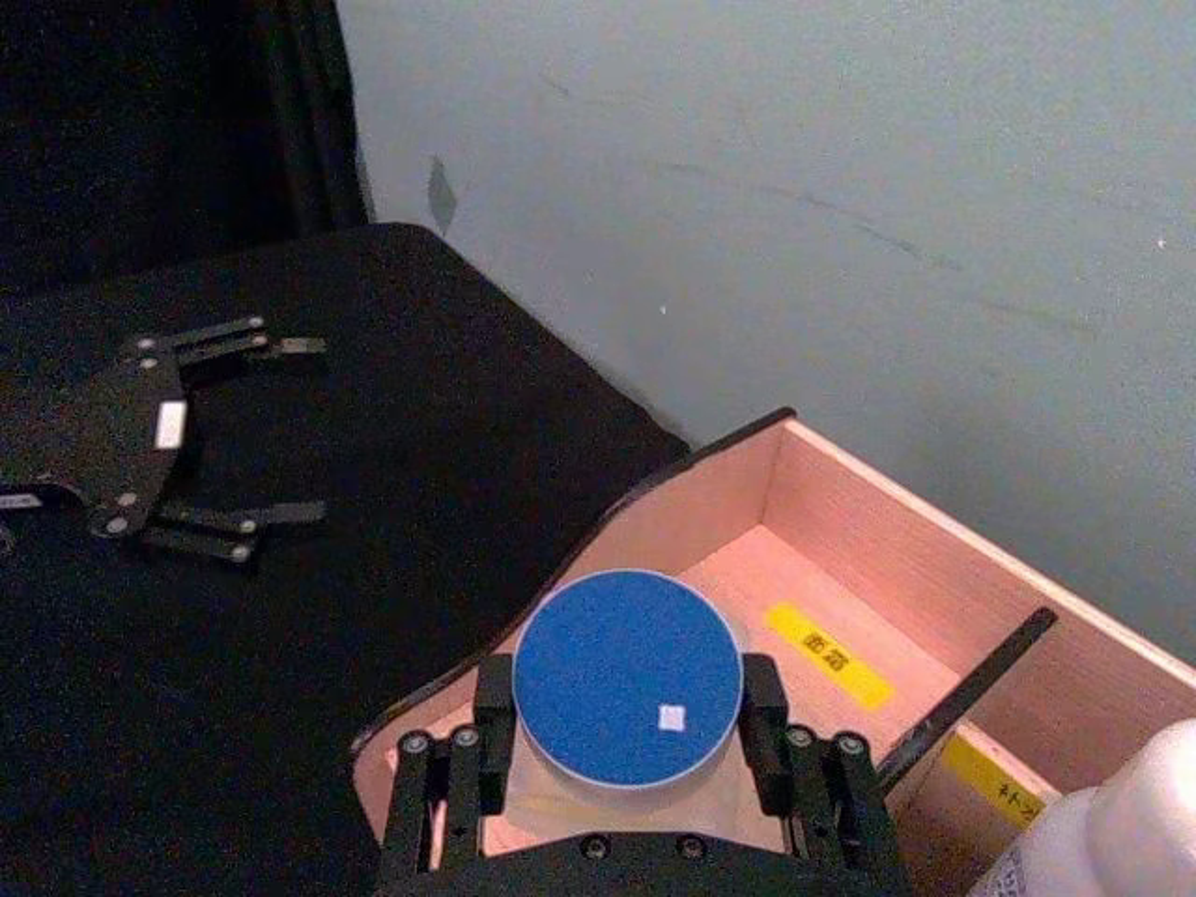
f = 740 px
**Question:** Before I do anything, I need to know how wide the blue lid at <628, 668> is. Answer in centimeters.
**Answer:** 4.5 centimeters

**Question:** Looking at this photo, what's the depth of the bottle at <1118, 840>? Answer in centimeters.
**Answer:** 12.2 centimeters

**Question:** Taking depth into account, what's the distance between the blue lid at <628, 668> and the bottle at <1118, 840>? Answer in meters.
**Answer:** 0.087 meters

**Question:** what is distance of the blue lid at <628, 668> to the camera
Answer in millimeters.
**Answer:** 147 millimeters

